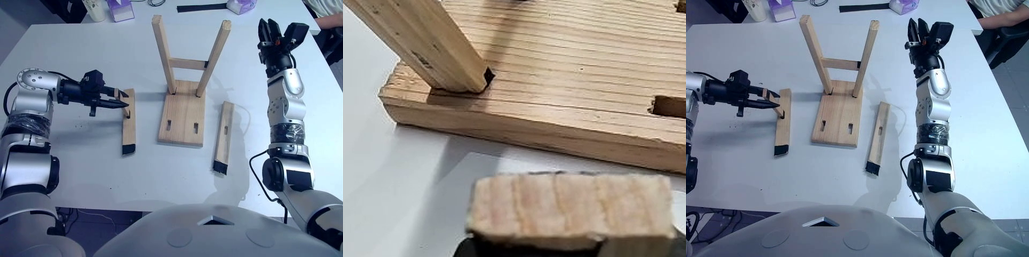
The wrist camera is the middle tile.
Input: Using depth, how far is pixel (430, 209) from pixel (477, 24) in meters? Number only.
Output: 0.118
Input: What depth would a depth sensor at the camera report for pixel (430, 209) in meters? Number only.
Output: 0.187
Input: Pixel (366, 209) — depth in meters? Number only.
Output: 0.195
